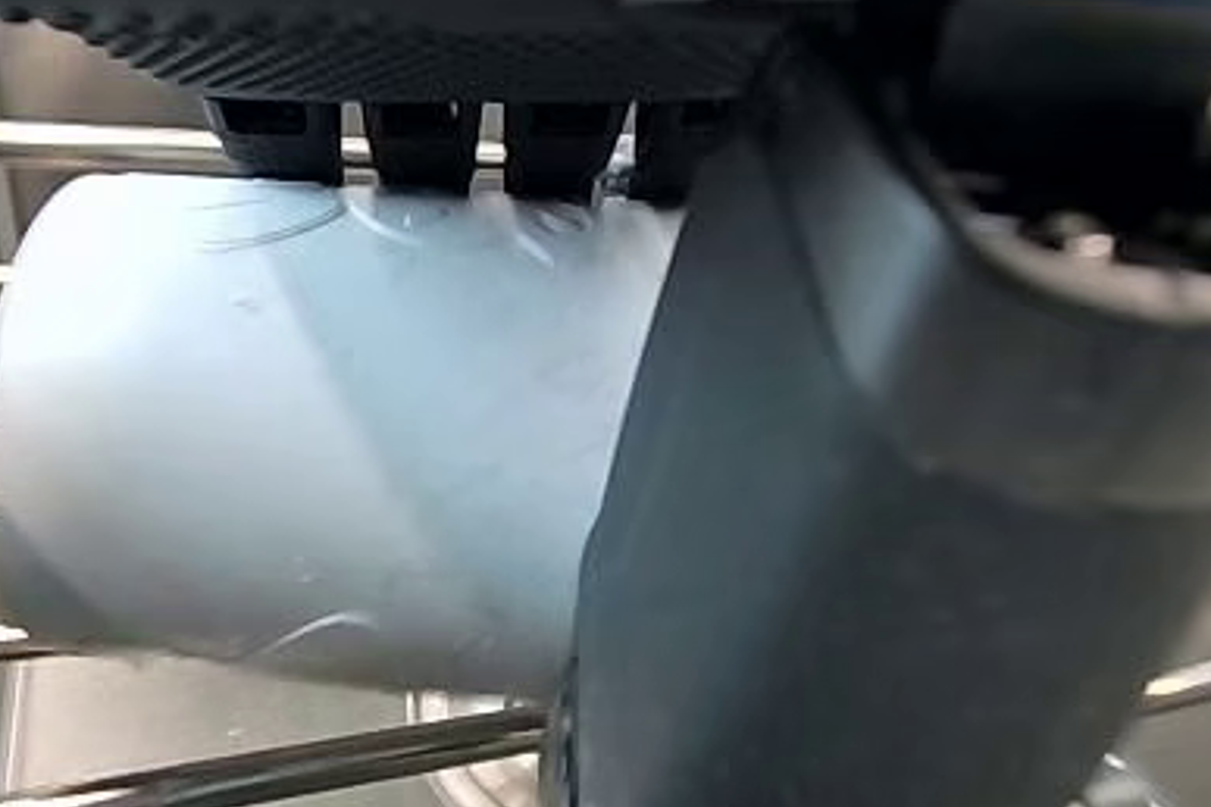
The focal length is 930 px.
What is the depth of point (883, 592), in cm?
5.7
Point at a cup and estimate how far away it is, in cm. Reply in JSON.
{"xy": [276, 430], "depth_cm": 9.2}
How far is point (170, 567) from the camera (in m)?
0.09
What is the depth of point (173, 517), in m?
0.09
